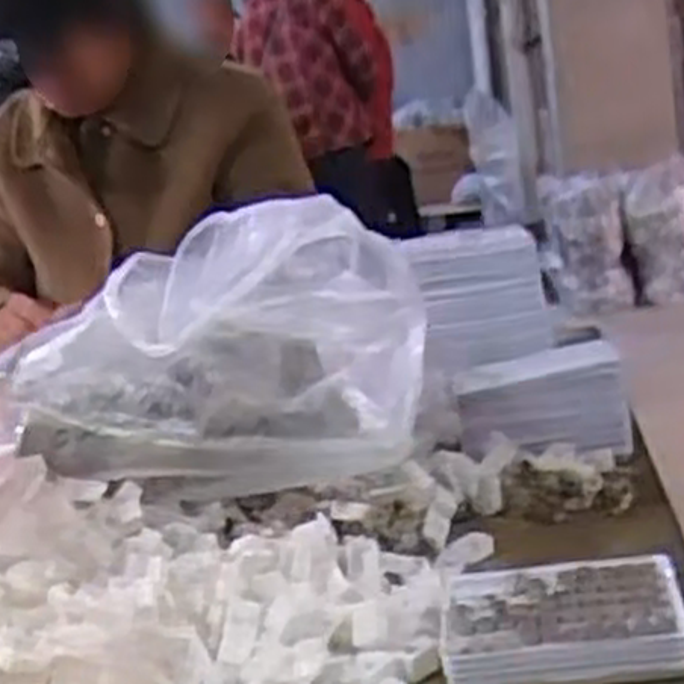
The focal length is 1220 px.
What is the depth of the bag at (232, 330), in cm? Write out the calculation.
Edges: (16, 404), (426, 314)
True size ≈ 28.0 cm
Size in pixels = sqrt((426 - 16)^2 + (404 - 314)^2) = 420 px
Distance from the camera = focal length * true size / size in pixels = 1220 * 28.0 / 420 = 81.3 cm
